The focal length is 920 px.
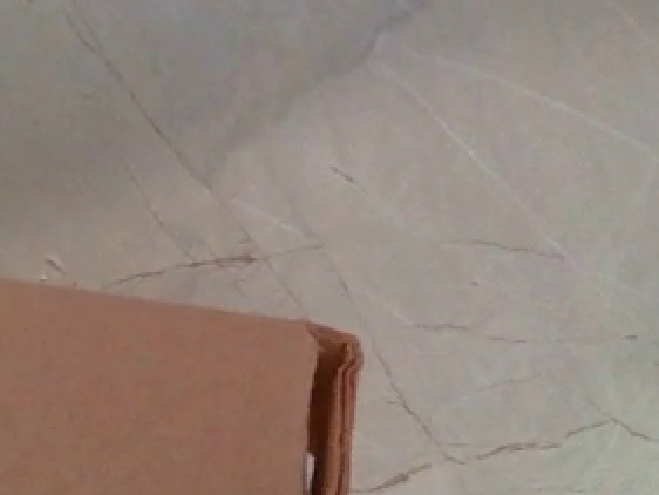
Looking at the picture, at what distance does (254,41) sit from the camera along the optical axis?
16.3 cm

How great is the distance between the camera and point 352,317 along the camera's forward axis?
0.175 meters

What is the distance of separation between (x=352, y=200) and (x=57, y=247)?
54 millimetres

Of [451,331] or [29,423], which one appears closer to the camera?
[29,423]

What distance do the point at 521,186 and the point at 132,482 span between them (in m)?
0.130

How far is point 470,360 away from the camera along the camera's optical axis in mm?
182

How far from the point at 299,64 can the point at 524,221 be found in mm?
53

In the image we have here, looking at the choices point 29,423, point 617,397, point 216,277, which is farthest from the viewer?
point 617,397

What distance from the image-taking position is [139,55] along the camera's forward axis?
0.520ft

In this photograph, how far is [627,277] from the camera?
0.614 ft

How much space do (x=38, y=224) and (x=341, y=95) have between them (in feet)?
0.193

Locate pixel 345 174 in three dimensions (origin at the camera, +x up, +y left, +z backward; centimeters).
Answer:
(1.3, -0.3, -17.1)

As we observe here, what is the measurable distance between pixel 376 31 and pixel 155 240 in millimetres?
55

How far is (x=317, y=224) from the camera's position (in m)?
0.171

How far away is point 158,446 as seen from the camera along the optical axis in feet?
0.210

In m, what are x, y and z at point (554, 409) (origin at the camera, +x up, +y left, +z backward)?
(-0.032, -0.045, -0.188)

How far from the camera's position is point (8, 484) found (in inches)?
2.35

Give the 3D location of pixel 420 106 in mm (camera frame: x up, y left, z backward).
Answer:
(26, -17, -172)

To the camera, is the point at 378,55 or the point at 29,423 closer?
the point at 29,423

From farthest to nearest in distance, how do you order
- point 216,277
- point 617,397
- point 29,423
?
point 617,397 → point 216,277 → point 29,423

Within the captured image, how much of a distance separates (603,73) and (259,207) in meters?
0.071

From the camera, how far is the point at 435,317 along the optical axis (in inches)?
7.05

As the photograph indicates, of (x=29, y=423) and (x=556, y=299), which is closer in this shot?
(x=29, y=423)
